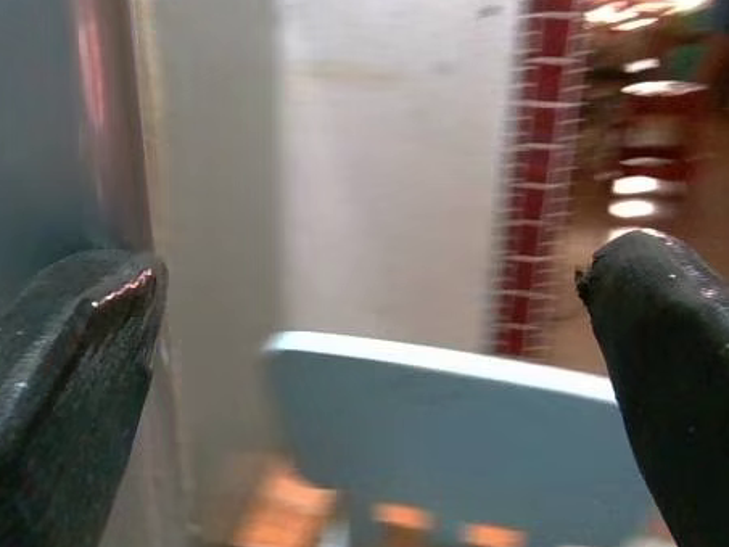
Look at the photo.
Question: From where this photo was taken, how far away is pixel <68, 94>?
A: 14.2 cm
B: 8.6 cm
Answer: B

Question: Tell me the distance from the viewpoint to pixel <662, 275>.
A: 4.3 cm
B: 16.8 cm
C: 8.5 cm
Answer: C

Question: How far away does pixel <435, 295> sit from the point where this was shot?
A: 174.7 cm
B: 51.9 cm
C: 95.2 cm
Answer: C

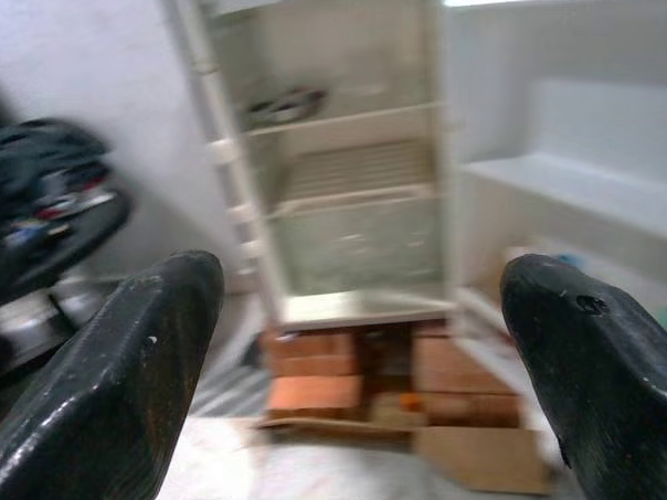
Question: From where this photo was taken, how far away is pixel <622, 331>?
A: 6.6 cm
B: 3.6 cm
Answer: A

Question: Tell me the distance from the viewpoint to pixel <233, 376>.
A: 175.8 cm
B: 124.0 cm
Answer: B

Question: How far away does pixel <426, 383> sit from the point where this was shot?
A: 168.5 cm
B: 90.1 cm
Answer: B

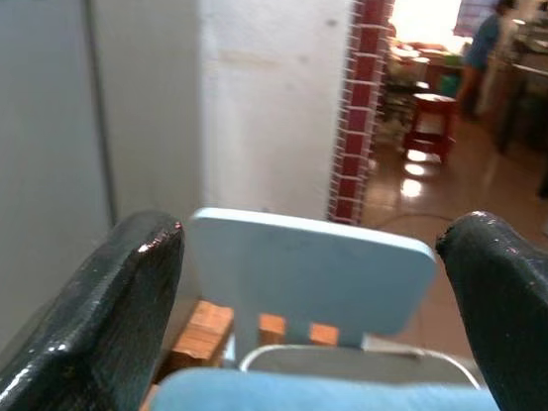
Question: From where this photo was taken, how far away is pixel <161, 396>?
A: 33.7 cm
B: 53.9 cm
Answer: A

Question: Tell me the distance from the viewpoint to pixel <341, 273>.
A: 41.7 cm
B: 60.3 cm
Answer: B

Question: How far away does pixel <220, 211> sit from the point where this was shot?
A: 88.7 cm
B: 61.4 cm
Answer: B

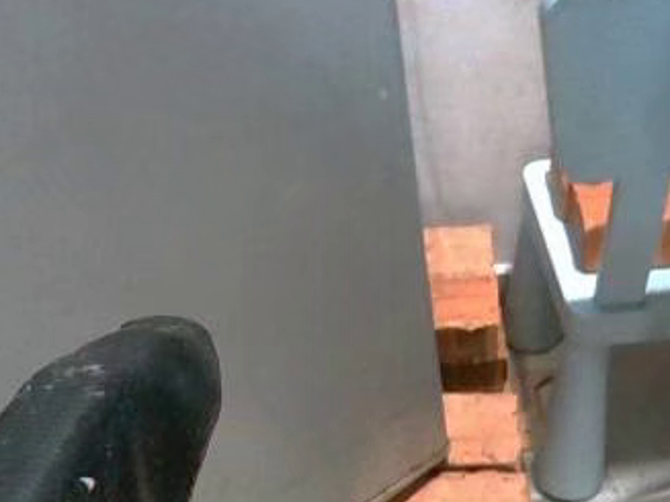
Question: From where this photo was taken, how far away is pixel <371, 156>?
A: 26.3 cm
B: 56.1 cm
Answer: B

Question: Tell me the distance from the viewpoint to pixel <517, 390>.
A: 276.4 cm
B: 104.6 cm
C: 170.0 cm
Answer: B

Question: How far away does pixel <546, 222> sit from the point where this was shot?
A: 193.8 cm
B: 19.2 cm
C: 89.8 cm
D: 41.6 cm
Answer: C

